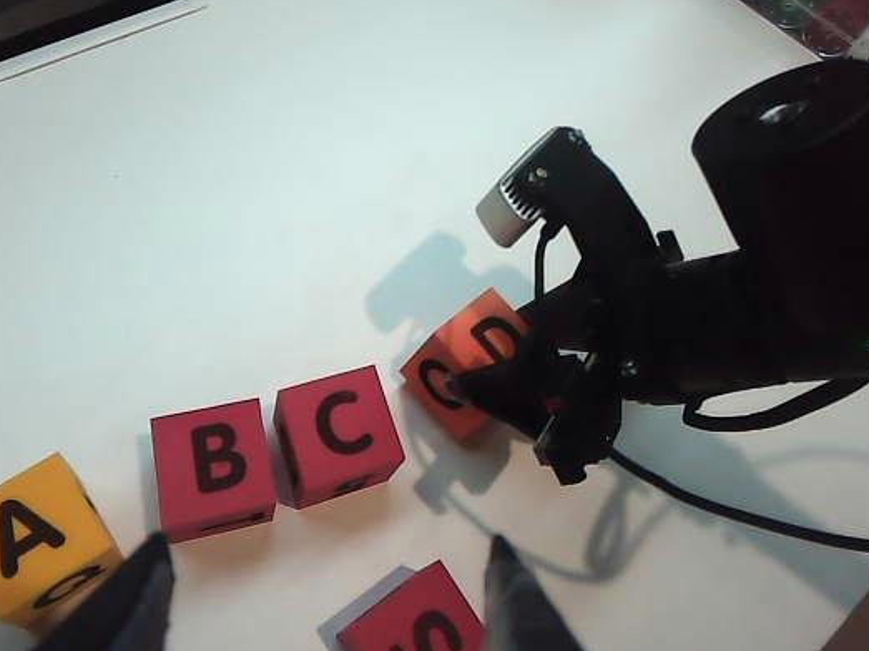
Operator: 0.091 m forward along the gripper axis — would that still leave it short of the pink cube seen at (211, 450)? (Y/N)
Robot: Y
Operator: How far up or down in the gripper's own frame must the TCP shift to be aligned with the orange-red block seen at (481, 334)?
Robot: Down 0.144 m
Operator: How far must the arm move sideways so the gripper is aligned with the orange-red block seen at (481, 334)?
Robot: Right 0.048 m
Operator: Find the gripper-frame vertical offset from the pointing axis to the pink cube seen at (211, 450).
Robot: Down 0.167 m
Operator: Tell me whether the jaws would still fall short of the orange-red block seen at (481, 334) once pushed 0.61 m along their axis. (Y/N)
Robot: N
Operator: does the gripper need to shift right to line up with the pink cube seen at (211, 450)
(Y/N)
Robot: N
